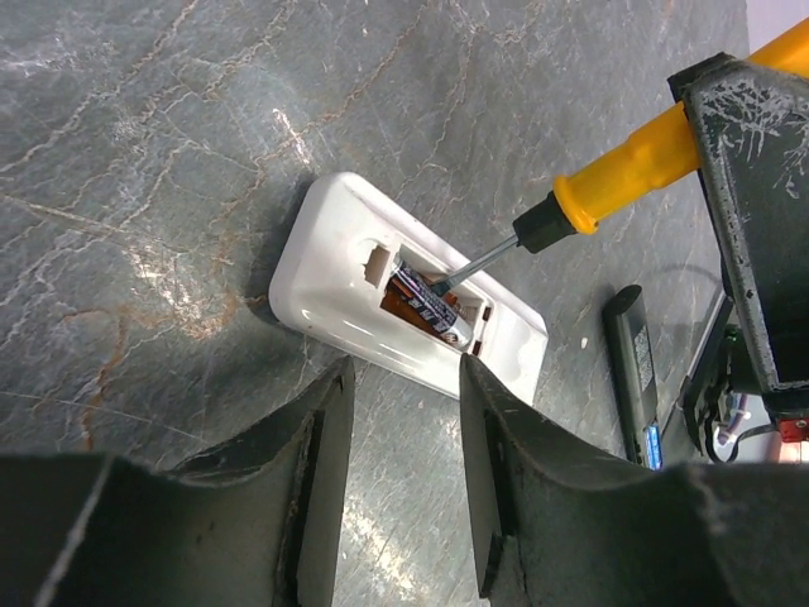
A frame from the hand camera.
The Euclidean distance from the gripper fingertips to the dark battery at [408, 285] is 0.027m.
